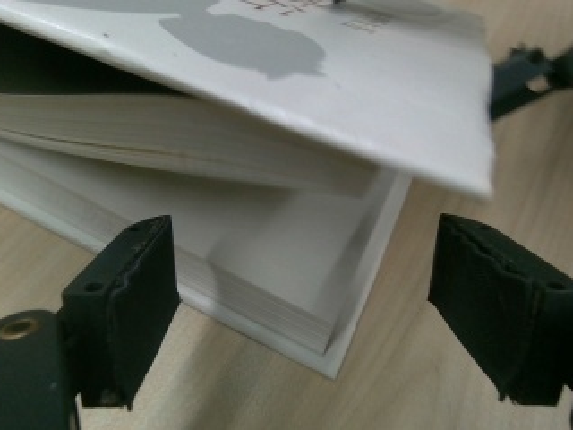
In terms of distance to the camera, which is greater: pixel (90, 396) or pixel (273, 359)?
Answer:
Pixel (273, 359), I'd say.
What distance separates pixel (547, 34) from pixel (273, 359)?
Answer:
Approximately 23.2 centimeters.
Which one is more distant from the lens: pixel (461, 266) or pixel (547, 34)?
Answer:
Pixel (547, 34) is the farther one.
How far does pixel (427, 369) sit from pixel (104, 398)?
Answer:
Roughly 10.7 centimeters.
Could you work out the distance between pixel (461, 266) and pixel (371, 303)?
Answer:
Around 6.6 centimeters.
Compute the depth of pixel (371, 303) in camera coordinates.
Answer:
14.3 centimeters or so.
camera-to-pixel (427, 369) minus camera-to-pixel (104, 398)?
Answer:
7.0 centimeters more distance.
